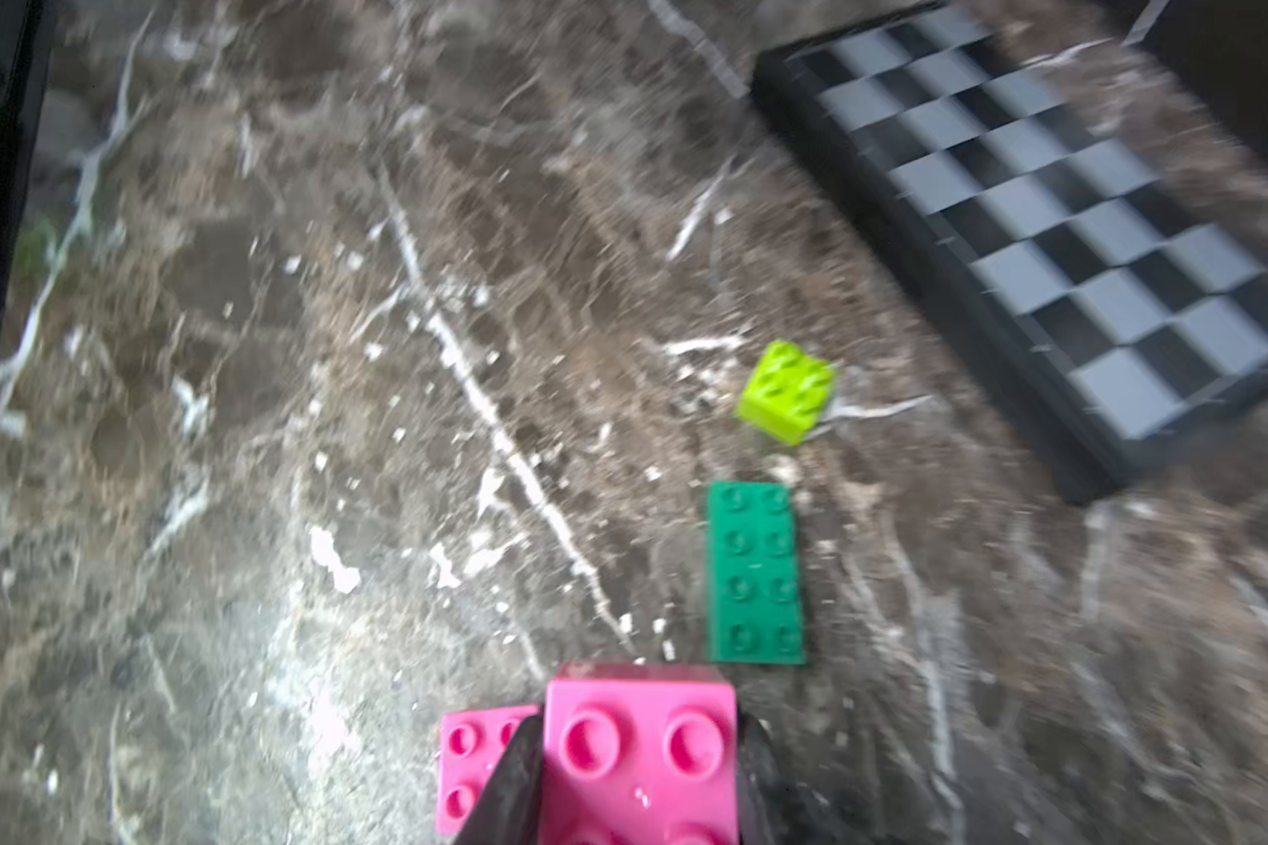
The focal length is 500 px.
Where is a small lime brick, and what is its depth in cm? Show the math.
Location: (786, 392)
Edge pixels: (754, 374), (820, 410)
Size in pixels = √((820 − 754)² + (410 − 374)²) = 75 px
Physical size ≈ 3.1 cm
Depth = focal length × physical size ÷ size in pixels = 500 × 3.1 ÷ 75 = 20.7 cm
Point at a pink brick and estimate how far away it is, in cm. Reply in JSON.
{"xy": [636, 794], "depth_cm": 7.9}
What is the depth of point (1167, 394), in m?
0.21
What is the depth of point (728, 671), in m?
0.20
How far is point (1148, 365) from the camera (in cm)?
22.0
